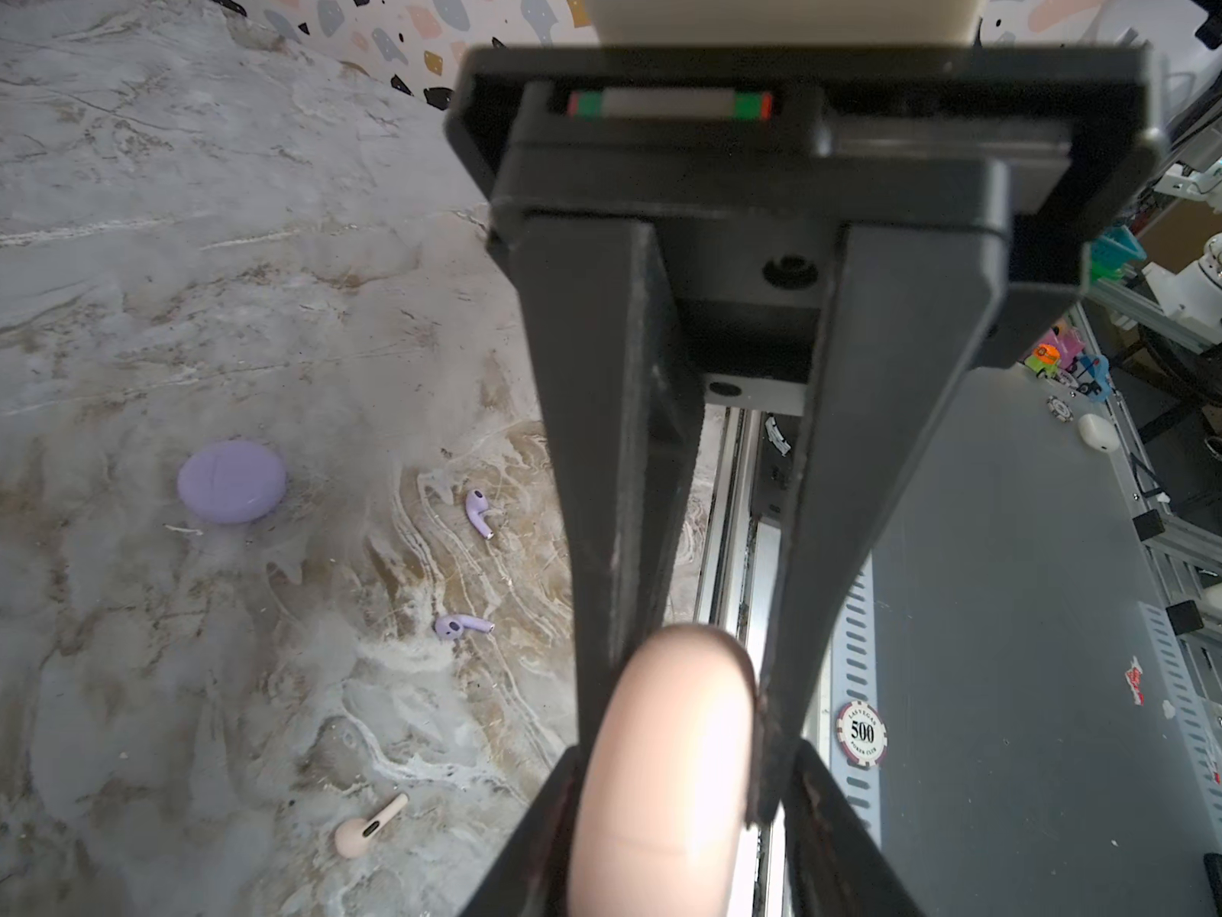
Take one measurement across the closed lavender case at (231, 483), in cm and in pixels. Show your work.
Physical size ≈ 4.9 cm
Opposite edges: (231, 439), (231, 524)
Size in pixels = 524 − 439 = 85 px
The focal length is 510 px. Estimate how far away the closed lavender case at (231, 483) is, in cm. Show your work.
Depth = focal length × physical size / size in pixels = 510 × 4.9 / 85 = 29.4 cm
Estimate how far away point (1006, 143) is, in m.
0.070
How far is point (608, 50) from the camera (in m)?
0.078
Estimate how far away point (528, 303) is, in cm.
7.5
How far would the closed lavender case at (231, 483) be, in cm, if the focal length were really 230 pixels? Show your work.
Depth = focal length × physical size / size in pixels = 230 × 4.9 / 85 = 13.3 cm
